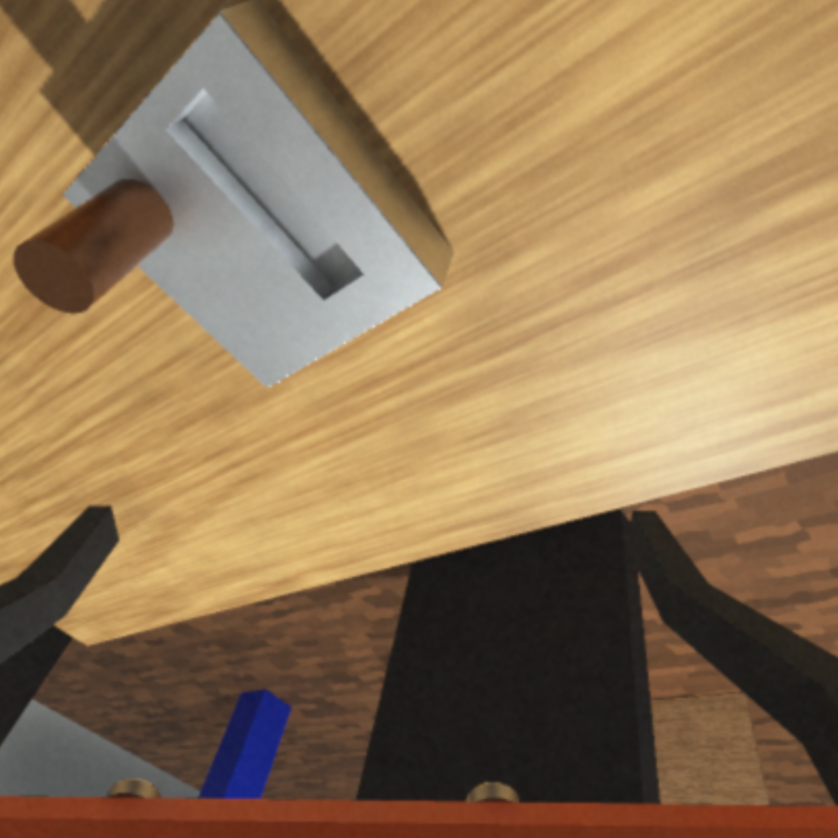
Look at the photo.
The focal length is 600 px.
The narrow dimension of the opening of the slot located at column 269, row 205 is 0.7 inches.
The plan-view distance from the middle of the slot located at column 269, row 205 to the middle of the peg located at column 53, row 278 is 1.8 inches.
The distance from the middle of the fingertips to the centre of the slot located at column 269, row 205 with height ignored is 2.4 inches.
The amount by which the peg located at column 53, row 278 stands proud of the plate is 1.6 inches.
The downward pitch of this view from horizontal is 45°.
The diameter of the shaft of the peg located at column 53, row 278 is 0.9 inches.
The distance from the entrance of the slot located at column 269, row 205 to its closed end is 0.4 inches.
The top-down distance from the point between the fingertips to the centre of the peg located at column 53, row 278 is 4.0 inches.
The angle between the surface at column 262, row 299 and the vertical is 90°.
